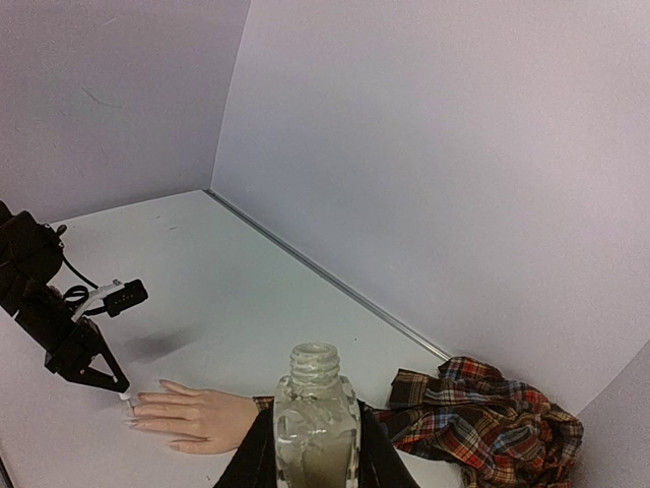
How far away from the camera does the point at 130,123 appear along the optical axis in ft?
2.385

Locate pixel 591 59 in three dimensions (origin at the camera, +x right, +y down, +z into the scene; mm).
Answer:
(452, -305, 397)

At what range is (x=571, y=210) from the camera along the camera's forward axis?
489 millimetres

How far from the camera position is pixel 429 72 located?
0.581m

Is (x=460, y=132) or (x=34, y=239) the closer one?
(x=34, y=239)

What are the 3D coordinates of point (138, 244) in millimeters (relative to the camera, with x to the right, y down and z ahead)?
(-389, 0, 694)

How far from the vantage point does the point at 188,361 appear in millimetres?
496

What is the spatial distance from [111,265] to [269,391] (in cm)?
39.9

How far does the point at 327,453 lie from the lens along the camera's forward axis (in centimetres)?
7.0

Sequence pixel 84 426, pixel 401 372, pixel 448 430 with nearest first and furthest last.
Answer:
pixel 84 426 → pixel 448 430 → pixel 401 372

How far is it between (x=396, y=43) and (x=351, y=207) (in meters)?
0.363

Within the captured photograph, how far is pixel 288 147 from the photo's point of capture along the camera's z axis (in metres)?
0.825

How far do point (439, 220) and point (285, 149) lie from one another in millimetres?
406

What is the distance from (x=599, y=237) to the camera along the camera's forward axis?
466mm

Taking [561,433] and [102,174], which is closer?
[561,433]

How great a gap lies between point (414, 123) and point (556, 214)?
1.023 feet

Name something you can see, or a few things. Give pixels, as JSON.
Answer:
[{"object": "uncapped clear bottle", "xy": [316, 407]}]

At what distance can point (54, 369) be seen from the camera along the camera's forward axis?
27.0 cm
